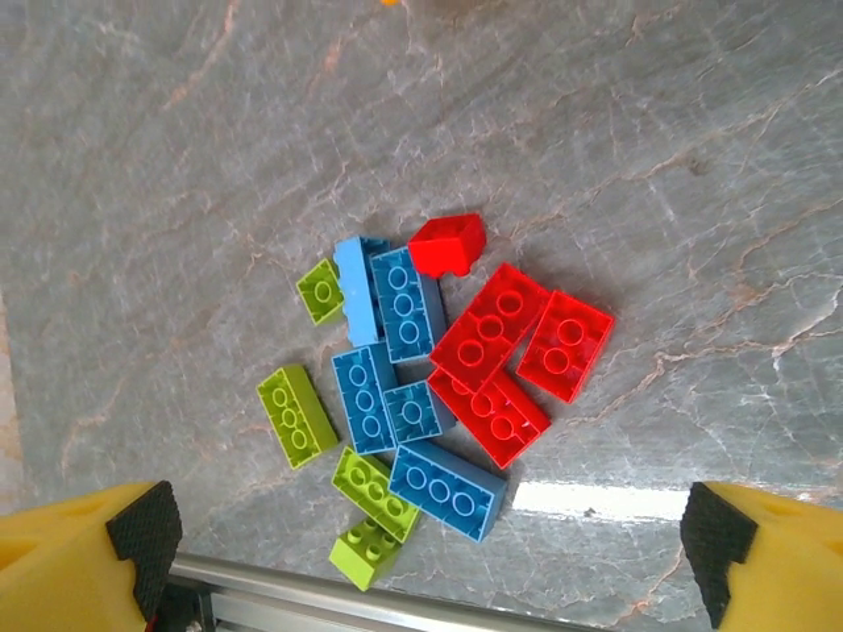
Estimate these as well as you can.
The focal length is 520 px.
### Were the photo printed and hung upside down on a wall, which of the red lego at pixel column 572, row 332 or the blue brick at pixel column 452, row 490 would be seen nearer the ceiling?
The blue brick

### Cutting a strip off one side of this photo to lose the red lego at pixel column 572, row 332 but keep the blue lego at pixel column 364, row 371, which side should I cut, right or left?
Right

### Because of the red lego at pixel column 572, row 332, which side of the frame is the safe lane, left or right?
Left

### Treating the picture as a map oriented with north at the top, which is further south: the blue lego at pixel column 364, row 371 or the blue brick at pixel column 452, row 490?
The blue brick

